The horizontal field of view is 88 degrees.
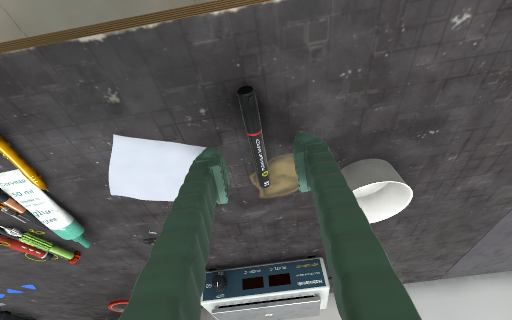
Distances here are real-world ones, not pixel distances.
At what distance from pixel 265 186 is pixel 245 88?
13.3 cm

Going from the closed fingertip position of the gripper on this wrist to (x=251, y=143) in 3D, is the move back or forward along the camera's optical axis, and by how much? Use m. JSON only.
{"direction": "forward", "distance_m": 0.038}

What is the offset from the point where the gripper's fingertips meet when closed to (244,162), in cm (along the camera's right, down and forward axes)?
(-1.7, 0.0, 7.8)

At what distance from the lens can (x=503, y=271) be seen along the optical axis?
0.68 m

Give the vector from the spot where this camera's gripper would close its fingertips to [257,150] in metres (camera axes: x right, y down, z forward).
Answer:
(-0.002, -0.013, 0.044)

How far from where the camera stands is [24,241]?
0.38 m

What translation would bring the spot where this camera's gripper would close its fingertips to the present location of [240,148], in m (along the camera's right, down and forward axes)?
(-0.021, -0.016, 0.061)

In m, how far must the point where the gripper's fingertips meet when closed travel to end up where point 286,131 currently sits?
0.07

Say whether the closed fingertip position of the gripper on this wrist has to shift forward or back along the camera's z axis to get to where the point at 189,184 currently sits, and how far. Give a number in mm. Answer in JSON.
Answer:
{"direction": "back", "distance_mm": 59}

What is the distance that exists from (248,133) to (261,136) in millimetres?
15

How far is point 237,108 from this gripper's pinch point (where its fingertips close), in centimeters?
6.1

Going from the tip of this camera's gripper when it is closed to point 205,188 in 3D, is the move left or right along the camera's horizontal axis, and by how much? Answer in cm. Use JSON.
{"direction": "left", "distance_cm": 3.6}

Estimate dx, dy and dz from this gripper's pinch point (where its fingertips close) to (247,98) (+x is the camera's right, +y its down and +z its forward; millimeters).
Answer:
(-11, -56, -3)

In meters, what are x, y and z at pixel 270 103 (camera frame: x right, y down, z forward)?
(0.014, -0.054, 0.254)

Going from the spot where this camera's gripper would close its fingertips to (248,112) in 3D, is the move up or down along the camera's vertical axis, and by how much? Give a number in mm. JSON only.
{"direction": "up", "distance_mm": 46}

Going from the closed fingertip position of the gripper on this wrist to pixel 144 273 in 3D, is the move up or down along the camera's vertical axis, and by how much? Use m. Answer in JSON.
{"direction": "down", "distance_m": 0.039}

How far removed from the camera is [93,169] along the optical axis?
0.30 metres

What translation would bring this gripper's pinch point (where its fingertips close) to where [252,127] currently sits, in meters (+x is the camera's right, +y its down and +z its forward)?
(-0.007, -0.034, 0.020)

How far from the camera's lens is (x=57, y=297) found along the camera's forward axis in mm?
594
